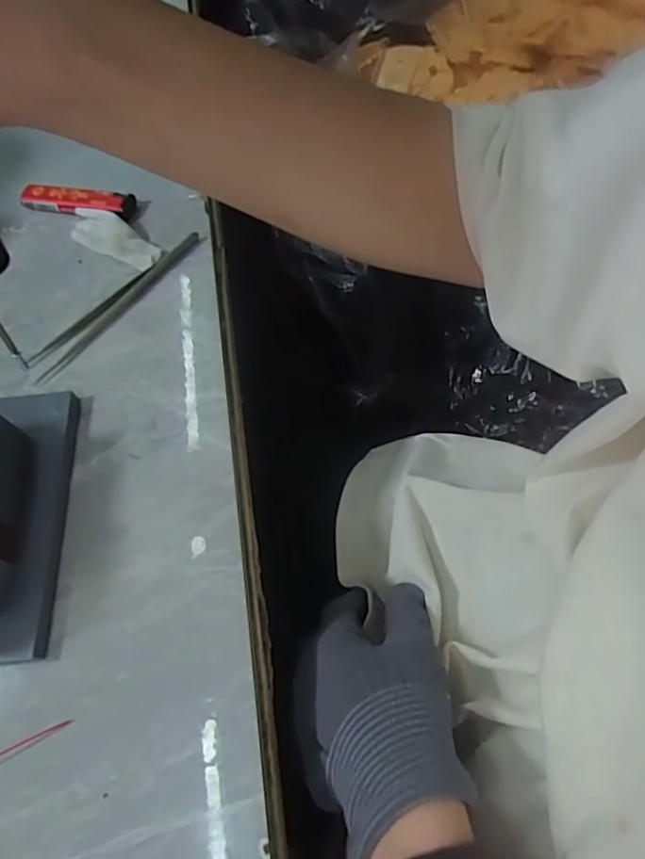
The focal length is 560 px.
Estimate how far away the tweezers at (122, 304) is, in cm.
34.3
